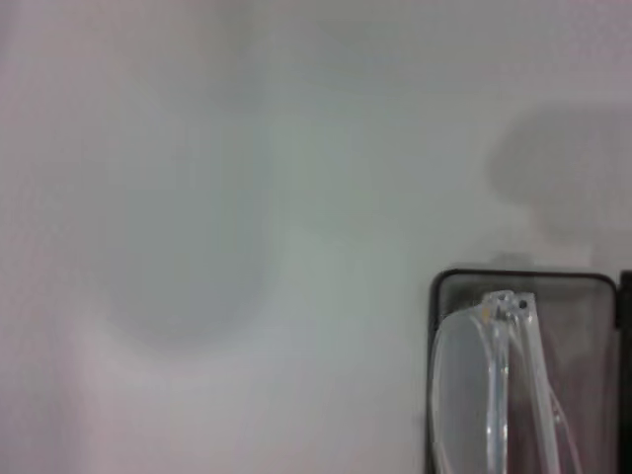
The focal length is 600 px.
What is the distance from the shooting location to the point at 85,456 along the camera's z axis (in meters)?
0.237

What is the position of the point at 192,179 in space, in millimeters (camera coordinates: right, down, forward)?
(-53, -24, 243)

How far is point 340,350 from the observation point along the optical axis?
9.48 inches

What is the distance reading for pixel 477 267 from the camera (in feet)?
0.800

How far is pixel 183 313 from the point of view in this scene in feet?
0.791

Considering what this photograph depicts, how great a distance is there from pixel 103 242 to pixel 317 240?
3.39 inches

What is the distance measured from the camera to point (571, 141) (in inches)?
9.70

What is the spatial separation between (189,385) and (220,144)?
0.321 feet

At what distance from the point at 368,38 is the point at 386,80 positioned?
0.019 meters

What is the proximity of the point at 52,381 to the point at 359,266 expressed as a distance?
13.0 cm

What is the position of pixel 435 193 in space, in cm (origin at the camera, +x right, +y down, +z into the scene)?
(4.7, -1.9, 24.6)

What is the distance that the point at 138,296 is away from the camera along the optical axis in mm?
241

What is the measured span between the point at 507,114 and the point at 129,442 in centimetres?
20.1

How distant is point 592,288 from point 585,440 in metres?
0.061

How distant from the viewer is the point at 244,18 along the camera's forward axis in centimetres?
24.8

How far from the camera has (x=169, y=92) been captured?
24.5 cm

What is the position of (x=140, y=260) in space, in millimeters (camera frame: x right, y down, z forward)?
(-73, 9, 242)

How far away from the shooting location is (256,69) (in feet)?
0.808
